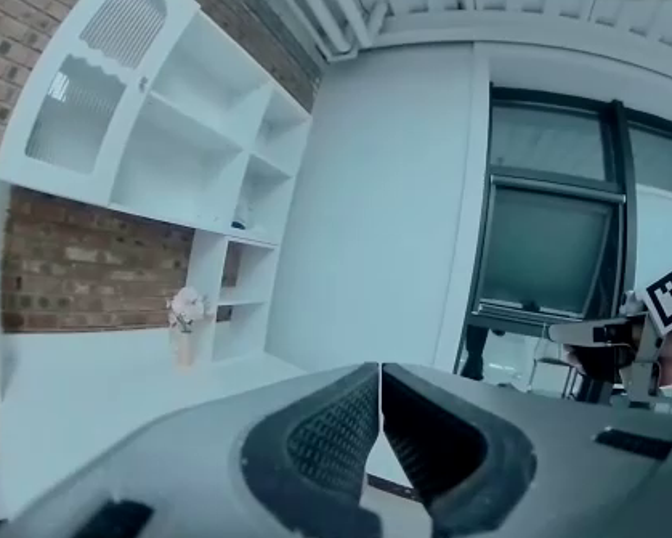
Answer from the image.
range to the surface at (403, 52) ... 121 cm.
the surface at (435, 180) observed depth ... 109 cm.
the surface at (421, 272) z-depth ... 110 cm.
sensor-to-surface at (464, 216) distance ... 101 cm.
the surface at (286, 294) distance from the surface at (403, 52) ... 177 cm.
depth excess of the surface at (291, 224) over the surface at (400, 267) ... 34 cm.
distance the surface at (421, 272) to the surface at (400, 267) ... 11 cm.
